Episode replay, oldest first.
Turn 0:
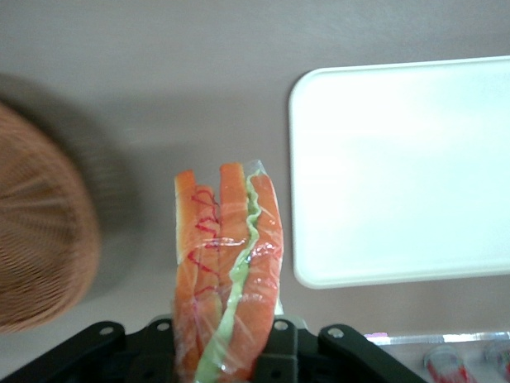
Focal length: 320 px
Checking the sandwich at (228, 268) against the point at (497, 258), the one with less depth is the sandwich at (228, 268).
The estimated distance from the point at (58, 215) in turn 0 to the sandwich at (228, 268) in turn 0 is 33 cm.
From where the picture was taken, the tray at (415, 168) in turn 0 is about 36 cm away.
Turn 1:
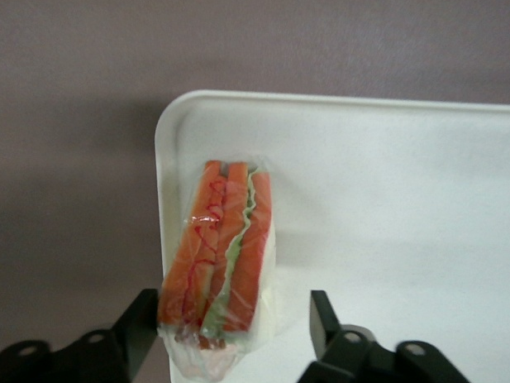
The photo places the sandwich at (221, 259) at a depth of 15 cm.
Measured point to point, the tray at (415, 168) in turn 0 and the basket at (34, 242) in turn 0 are 45 cm apart.
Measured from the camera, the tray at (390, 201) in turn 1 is 22 cm away.
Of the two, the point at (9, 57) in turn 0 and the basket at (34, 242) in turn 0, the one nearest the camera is the point at (9, 57) in turn 0.
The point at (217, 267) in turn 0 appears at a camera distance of 11 cm.
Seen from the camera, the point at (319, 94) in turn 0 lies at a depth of 33 cm.
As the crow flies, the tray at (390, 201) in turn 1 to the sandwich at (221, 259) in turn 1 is 13 cm.
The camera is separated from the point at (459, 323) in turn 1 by 25 cm.
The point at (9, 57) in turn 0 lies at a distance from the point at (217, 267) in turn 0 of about 34 cm.
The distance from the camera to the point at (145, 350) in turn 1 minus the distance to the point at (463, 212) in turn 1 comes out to -9 cm.
